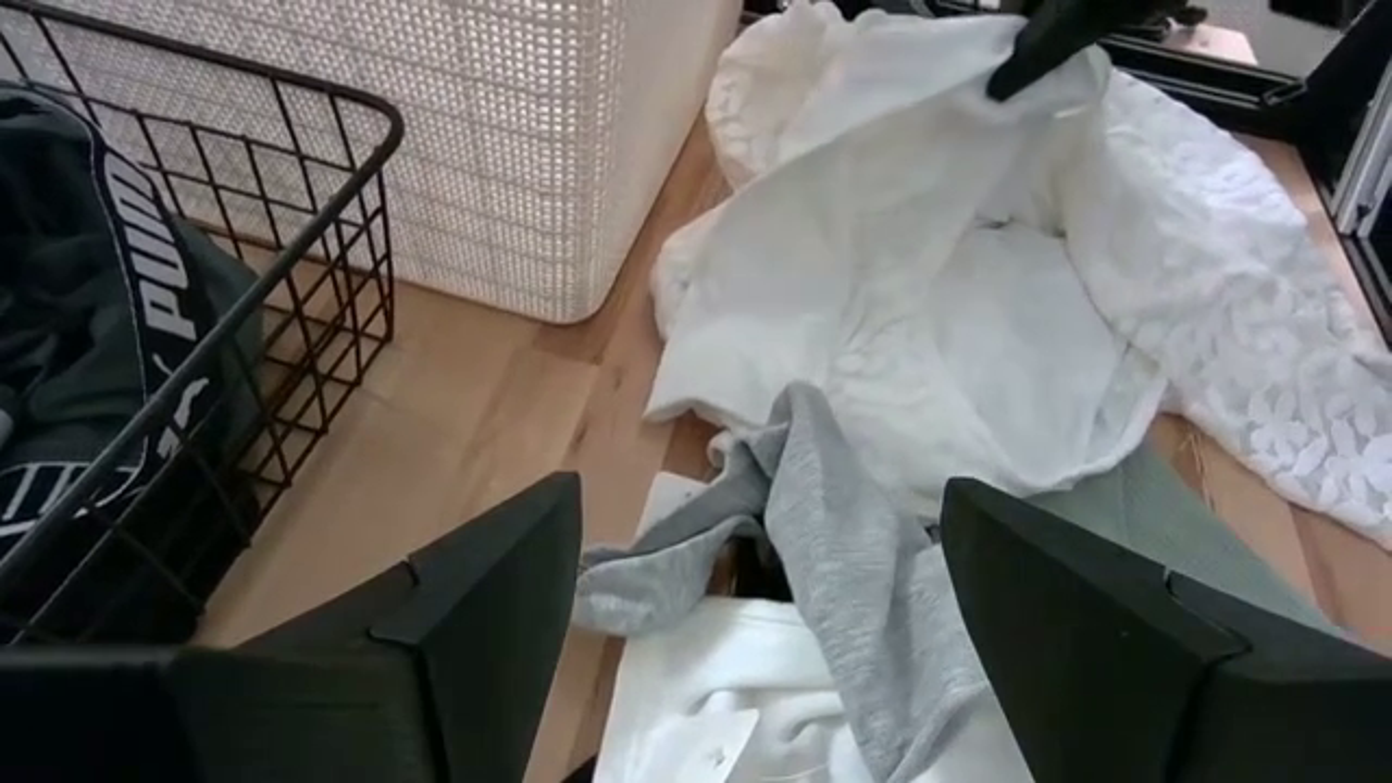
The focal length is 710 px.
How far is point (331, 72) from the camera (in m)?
0.267
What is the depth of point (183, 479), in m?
0.225
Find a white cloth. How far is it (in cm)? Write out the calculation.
Location: (1008, 264)
Edges: (668, 245), (1339, 290)
Span in pixels = √((1339 − 668)² + (290 − 245)²) = 673 px
Actual span ≈ 39.4 cm
Distance from the camera = focal length × actual span ÷ span in pixels = 710 × 39.4 ÷ 673 = 41.6 cm
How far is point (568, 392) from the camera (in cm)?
34.8
